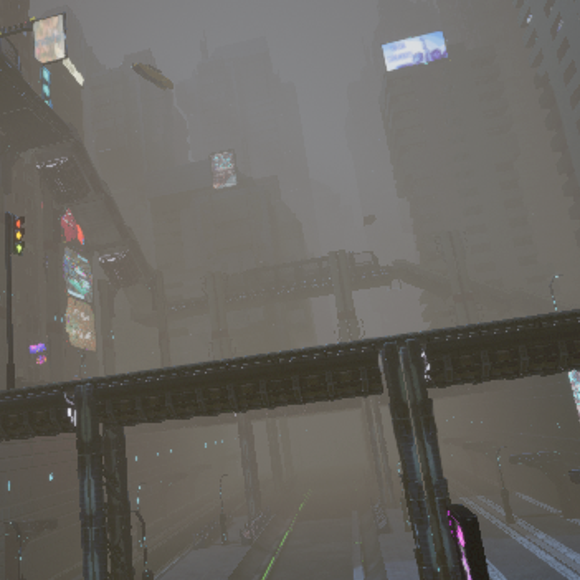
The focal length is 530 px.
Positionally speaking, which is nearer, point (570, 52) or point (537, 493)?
point (537, 493)

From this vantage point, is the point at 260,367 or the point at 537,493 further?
the point at 537,493

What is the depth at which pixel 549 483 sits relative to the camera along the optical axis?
46.6 m

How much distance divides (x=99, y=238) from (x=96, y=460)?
1705 inches

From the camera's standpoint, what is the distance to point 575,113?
63.4m

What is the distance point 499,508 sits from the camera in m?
48.1

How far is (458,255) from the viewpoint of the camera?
67.9 meters

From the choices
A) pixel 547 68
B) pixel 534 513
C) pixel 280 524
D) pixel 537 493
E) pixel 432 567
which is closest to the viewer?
pixel 432 567

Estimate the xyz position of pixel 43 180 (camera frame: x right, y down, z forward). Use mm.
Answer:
(-25324, -11047, 51942)

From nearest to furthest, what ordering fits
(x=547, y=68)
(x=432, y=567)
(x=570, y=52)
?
(x=432, y=567), (x=570, y=52), (x=547, y=68)

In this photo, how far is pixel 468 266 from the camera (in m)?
82.6

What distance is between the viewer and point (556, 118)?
68.3 m

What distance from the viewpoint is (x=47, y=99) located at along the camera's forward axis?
4931 cm

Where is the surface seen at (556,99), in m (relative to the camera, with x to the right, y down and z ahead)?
(30.85, -22.25, 67.61)

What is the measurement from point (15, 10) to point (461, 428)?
270ft

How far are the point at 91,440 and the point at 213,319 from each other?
47.5m

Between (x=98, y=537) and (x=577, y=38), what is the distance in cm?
6612

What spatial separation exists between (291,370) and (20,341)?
4571 centimetres

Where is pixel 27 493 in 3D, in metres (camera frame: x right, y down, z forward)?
(-19.60, 15.13, 36.66)

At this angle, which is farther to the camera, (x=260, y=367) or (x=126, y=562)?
(x=126, y=562)

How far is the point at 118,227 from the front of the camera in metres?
59.3

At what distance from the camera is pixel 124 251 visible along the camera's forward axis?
205ft

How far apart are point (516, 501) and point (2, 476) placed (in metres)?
44.1
